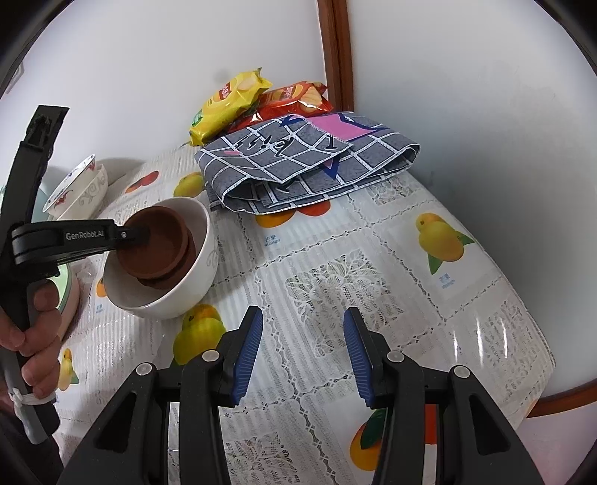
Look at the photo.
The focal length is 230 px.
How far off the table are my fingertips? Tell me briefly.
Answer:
The fingertips are 4.8 cm off the table.
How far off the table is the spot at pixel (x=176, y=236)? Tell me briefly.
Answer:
The spot at pixel (x=176, y=236) is 5.1 cm above the table.
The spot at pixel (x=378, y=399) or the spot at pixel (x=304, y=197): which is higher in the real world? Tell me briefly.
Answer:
The one that's higher is the spot at pixel (x=378, y=399).
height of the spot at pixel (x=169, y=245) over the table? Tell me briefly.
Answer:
Relative to the table, the height of the spot at pixel (x=169, y=245) is 4.9 cm.
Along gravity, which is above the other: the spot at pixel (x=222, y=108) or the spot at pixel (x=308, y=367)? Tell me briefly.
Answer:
The one that's higher is the spot at pixel (x=222, y=108).
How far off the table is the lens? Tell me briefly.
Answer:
The lens's height over the table is 17.3 cm.
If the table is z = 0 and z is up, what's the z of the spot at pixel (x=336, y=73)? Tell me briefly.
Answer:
Measured up from the table, the spot at pixel (x=336, y=73) is at 7.1 cm.
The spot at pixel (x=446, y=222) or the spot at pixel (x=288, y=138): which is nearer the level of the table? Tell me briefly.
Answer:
The one that's lower is the spot at pixel (x=446, y=222).
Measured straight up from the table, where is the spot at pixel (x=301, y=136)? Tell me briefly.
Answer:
Measured up from the table, the spot at pixel (x=301, y=136) is at 3.5 cm.
